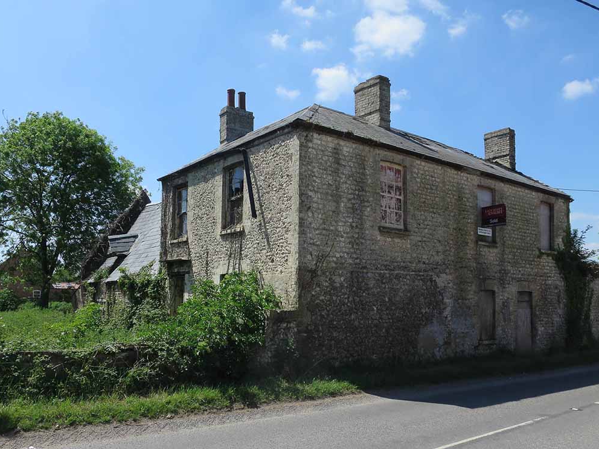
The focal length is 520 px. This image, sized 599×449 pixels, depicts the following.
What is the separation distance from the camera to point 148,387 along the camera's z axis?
9107 mm

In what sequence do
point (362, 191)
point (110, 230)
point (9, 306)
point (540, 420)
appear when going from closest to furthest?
point (540, 420) → point (362, 191) → point (110, 230) → point (9, 306)

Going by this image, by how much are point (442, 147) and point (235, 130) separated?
782 cm

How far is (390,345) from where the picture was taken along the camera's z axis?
13.1 m

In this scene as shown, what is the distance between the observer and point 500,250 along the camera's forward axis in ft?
55.3

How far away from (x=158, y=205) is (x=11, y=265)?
19.2 metres

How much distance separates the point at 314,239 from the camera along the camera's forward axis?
39.6ft

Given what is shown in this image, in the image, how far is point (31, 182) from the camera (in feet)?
110

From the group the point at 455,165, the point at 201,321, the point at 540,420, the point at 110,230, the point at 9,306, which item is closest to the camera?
the point at 540,420

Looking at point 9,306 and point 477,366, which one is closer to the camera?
point 477,366

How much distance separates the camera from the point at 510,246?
56.7 feet

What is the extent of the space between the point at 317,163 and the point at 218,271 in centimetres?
456

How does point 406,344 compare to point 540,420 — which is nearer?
point 540,420

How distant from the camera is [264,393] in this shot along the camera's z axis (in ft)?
31.1

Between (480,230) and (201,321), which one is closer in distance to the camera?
(201,321)

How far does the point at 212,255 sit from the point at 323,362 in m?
5.13

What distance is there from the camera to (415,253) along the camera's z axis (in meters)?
14.1

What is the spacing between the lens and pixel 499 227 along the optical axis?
16925 mm

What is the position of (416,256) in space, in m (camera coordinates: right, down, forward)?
(3.20, 0.88, 14.13)

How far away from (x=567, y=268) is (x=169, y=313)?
1466 centimetres

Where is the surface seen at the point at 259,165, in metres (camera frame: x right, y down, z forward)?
(-1.04, -1.56, 13.62)

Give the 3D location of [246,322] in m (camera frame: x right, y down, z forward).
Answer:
(-1.07, 1.97, 10.42)

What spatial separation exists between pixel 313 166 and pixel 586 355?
11944 mm
